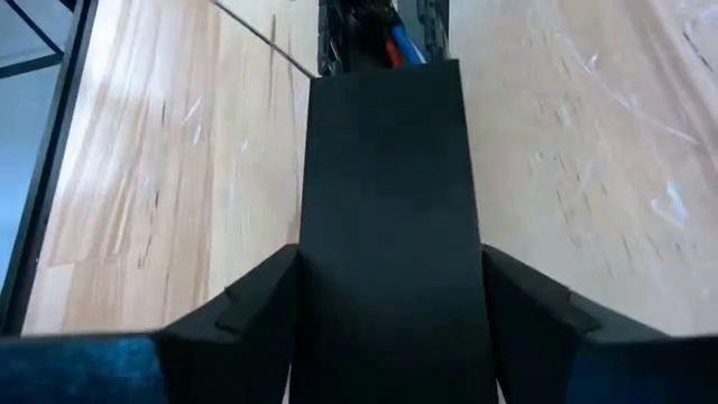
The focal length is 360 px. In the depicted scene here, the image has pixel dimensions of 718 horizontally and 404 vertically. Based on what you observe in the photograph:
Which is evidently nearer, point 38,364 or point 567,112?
point 38,364

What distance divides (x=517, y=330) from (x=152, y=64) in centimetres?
24.7

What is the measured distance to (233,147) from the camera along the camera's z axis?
0.608 feet

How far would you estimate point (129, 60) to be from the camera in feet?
0.759

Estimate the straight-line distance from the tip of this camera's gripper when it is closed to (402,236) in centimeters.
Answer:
2.0

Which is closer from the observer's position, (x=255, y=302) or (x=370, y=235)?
(x=255, y=302)

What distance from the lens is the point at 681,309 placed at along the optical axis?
117mm

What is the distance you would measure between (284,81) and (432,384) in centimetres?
16.5

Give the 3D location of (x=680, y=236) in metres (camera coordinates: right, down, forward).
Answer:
(0.113, 0.012, 0.124)

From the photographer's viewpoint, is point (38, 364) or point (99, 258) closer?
point (38, 364)

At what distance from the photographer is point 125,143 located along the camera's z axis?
0.204 m

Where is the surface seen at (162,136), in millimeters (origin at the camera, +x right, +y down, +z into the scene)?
(-108, -36, 200)

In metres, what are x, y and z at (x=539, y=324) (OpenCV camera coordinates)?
(0.036, 0.024, 0.070)

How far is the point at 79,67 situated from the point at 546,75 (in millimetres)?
285

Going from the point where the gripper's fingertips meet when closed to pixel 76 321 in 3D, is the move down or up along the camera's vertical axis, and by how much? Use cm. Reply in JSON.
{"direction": "down", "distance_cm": 3.8}

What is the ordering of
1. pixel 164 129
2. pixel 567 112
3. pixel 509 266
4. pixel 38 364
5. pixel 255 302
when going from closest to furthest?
pixel 38 364, pixel 255 302, pixel 509 266, pixel 567 112, pixel 164 129

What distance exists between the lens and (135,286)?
0.168 m

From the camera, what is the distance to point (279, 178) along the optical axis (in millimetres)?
172

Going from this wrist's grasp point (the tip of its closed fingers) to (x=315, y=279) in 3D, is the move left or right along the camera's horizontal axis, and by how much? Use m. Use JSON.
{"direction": "left", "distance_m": 0.021}

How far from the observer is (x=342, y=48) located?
0.452 ft

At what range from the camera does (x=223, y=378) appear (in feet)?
0.165

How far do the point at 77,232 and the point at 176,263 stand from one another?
0.219 ft

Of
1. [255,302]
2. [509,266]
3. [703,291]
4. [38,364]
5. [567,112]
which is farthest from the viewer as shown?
[567,112]

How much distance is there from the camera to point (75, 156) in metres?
0.210

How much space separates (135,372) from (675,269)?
0.156m

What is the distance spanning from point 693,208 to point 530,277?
0.093 meters

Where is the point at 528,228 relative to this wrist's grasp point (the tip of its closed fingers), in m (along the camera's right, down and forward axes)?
(0.056, -0.008, 0.029)
